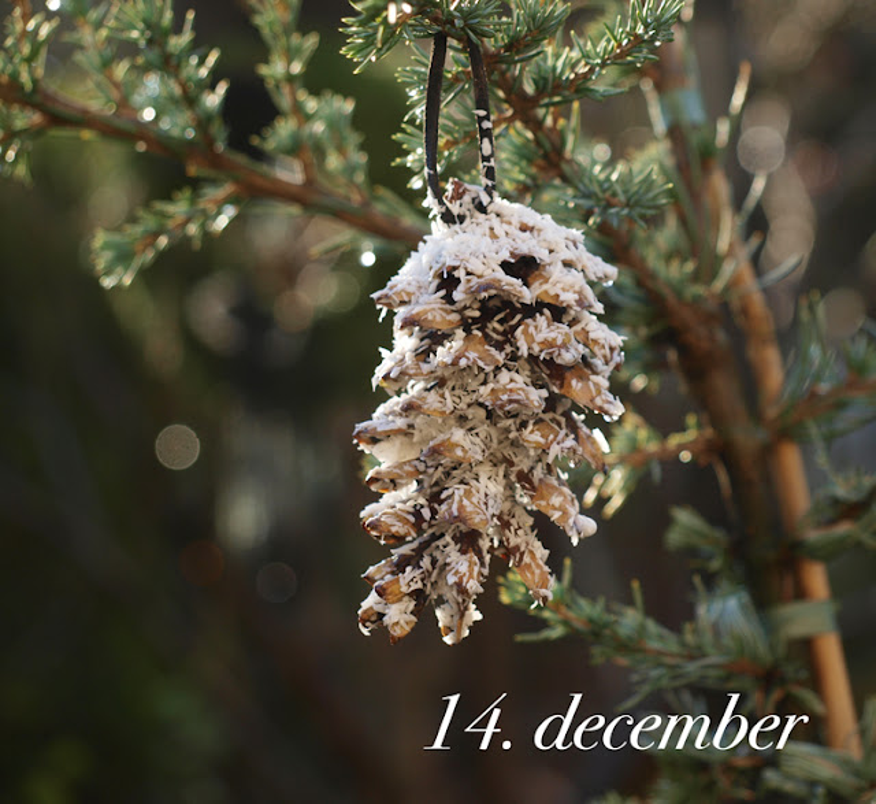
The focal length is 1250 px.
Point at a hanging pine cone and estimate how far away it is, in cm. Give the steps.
Pixel: (482, 408)
Edge pixels: (445, 638), (527, 207)
Apparent size = √((527 − 445)² + (638 − 207)²) = 439 px
Physical size ≈ 11.0 cm
Distance from the camera = focal length × physical size / apparent size = 1250 × 11.0 / 439 = 31.3 cm
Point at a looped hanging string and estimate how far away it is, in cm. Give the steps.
Pixel: (479, 122)
Edge pixels: (446, 34), (460, 221)
Apparent size = √((460 − 446)² + (221 − 34)²) = 188 px
Physical size ≈ 4.8 cm
Distance from the camera = focal length × physical size / apparent size = 1250 × 4.8 / 188 = 31.9 cm
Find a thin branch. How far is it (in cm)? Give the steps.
Pixel: (652, 649)
Edge pixels: (545, 606), (772, 674)
Apparent size = √((772 − 545)² + (674 − 606)²) = 237 px
Physical size ≈ 7.6 cm
Distance from the camera = focal length × physical size / apparent size = 1250 × 7.6 / 237 = 40.1 cm
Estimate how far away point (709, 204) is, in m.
0.448
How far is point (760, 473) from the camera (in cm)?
42.8
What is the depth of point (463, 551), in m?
0.307
